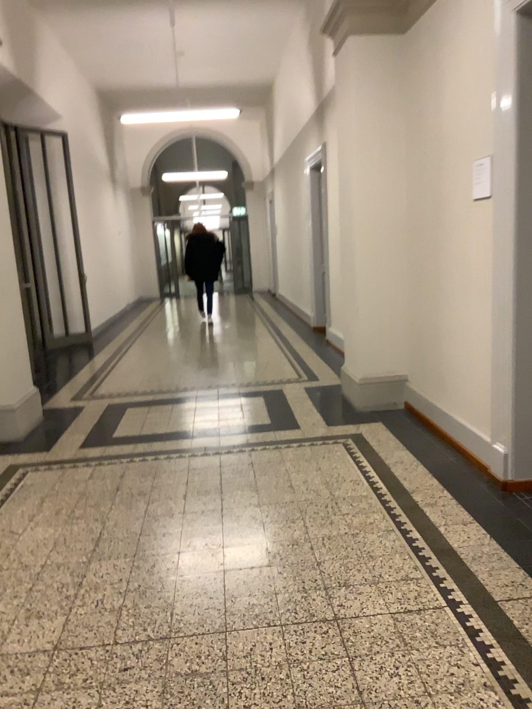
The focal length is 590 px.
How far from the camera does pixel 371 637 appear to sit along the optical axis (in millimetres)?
2041

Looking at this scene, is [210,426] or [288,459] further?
[210,426]

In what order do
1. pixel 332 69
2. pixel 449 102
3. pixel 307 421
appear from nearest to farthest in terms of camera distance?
1. pixel 449 102
2. pixel 307 421
3. pixel 332 69

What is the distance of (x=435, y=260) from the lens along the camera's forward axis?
3.97m

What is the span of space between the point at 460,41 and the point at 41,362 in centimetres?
388

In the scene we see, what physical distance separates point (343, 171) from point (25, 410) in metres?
3.18

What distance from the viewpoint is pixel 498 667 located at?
1.84 metres

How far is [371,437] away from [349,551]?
5.04 ft

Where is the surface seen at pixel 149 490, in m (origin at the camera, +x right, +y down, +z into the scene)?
(-0.67, 0.83, 3.42)

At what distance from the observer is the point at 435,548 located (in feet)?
8.41

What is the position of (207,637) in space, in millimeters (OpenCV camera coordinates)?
(-202, 1030, 2092)

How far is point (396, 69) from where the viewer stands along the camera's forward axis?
4164mm

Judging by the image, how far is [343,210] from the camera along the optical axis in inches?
186

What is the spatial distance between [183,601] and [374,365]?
2.73 meters

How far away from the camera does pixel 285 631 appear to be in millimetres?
2098

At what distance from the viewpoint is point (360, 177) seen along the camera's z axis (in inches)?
177

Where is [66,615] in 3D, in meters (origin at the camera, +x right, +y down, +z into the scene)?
(-0.77, 1.04, 2.28)

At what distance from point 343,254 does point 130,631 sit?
11.0 ft

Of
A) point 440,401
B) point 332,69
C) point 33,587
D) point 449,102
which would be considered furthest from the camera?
point 332,69

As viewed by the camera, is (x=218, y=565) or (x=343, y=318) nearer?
(x=218, y=565)

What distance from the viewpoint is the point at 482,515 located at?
2.85 m

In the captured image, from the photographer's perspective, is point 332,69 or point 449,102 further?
point 332,69

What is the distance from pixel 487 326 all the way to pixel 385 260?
1.46 m
